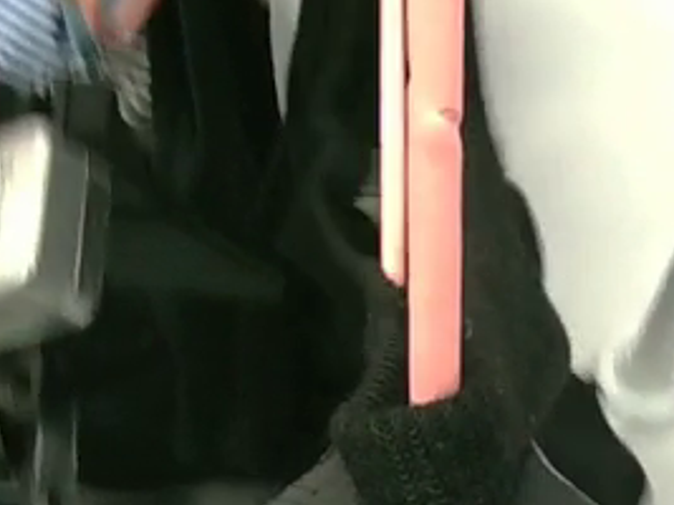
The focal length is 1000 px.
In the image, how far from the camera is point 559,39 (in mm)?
720

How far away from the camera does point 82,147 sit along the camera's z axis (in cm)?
24.7

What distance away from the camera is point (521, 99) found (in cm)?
69.2

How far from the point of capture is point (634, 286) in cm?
61.8

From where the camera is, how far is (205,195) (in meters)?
0.42

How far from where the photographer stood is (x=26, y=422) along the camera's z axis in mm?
288

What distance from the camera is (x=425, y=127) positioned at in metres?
0.09

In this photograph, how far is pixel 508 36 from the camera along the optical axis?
0.72 meters

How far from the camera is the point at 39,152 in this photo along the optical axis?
0.755 ft
